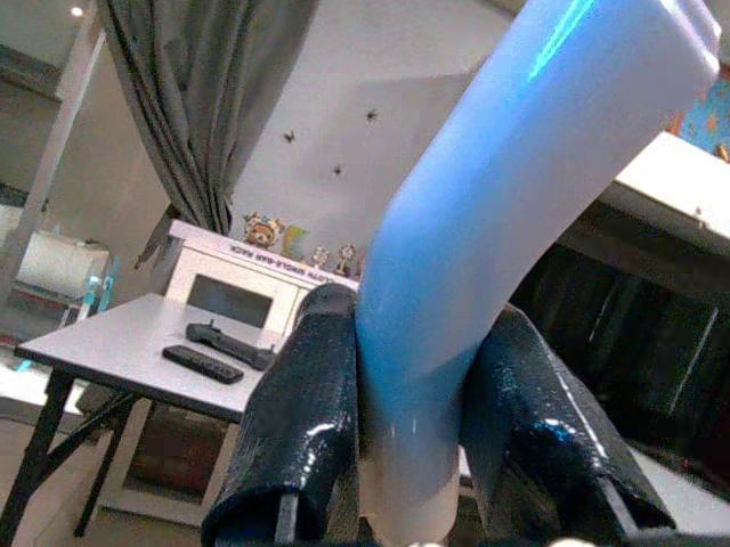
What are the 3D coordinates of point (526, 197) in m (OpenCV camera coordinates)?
(0.022, -0.010, 0.062)

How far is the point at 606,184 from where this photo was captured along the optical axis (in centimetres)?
6.5

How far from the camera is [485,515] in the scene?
0.218 ft

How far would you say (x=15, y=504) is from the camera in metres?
0.697

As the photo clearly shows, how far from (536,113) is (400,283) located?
2.9 centimetres

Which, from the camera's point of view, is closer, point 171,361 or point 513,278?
point 513,278

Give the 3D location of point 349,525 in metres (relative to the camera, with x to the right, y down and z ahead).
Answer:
(-0.002, 0.035, 0.062)

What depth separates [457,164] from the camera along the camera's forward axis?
6.3 centimetres

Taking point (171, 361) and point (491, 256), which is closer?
point (491, 256)

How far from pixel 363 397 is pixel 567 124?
0.052m

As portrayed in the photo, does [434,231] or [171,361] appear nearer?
[434,231]

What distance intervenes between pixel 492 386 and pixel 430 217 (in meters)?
0.026

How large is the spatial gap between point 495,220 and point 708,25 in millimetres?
39

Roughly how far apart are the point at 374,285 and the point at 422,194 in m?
0.015

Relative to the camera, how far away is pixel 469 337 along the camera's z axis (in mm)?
69

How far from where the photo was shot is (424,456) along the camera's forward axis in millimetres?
80

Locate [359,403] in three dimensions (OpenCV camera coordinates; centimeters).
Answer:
(-0.1, 2.3, 7.8)

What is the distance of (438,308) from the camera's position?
0.216ft

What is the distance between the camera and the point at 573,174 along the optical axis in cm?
6.3

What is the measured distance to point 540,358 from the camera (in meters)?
0.066

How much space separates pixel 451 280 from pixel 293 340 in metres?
0.026
